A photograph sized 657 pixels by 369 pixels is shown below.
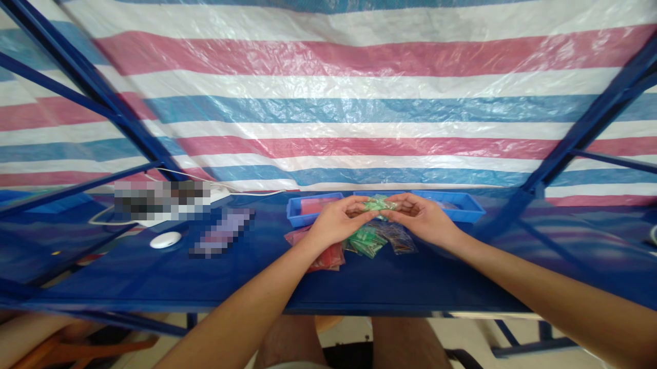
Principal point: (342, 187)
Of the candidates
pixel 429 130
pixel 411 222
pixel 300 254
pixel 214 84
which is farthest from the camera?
pixel 429 130

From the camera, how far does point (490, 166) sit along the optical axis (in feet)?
1.77

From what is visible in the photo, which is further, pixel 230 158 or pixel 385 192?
pixel 230 158

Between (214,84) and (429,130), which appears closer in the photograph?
(214,84)

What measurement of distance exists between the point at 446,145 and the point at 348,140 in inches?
12.25

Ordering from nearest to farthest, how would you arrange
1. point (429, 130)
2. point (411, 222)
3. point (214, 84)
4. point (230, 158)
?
point (411, 222)
point (214, 84)
point (429, 130)
point (230, 158)

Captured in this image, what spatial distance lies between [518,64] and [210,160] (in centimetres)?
88.9

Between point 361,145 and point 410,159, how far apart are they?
175 mm

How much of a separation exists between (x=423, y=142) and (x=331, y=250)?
1.574ft

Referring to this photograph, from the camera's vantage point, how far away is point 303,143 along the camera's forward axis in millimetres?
509

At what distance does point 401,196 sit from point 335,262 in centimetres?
20.3

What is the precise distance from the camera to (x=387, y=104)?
455 mm

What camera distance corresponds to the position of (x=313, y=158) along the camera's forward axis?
0.54 meters

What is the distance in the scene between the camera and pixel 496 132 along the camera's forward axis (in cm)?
46.1

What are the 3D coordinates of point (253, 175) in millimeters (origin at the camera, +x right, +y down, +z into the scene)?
(-320, -56, 603)

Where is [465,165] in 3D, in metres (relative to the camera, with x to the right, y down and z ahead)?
(0.407, -0.093, 0.554)

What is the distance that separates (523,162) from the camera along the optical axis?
50.0 centimetres

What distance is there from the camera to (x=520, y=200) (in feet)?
1.81

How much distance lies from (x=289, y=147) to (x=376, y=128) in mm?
268

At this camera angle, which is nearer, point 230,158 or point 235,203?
point 230,158

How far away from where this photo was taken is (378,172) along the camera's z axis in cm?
58.1

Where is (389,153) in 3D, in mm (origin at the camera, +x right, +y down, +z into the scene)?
(150, -143, 534)

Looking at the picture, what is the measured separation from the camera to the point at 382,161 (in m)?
0.56
